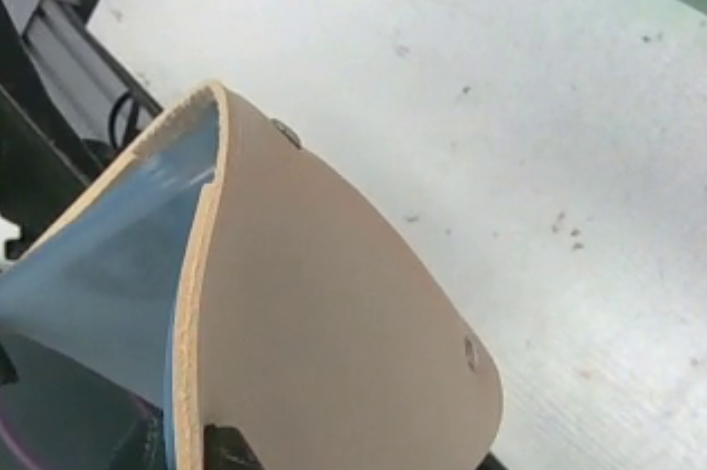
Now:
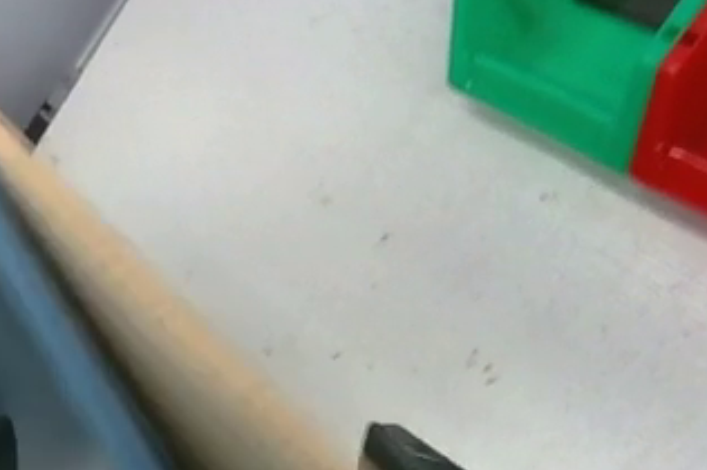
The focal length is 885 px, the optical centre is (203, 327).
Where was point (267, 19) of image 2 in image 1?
out of view
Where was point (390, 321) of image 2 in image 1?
[470, 182]
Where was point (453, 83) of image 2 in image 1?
out of view
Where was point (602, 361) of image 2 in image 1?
[704, 224]
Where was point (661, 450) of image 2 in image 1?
out of view
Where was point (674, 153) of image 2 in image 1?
out of view
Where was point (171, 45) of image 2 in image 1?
out of view
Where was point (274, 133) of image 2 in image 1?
out of view
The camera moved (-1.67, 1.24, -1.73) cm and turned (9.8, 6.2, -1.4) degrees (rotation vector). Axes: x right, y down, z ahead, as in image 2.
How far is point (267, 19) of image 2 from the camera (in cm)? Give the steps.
Match in image 1: out of view, so can't triangulate
Depth by eye: about 64.8 cm
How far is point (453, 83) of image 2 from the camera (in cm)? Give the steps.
Match in image 1: out of view, so can't triangulate
Depth by eye: about 50.8 cm
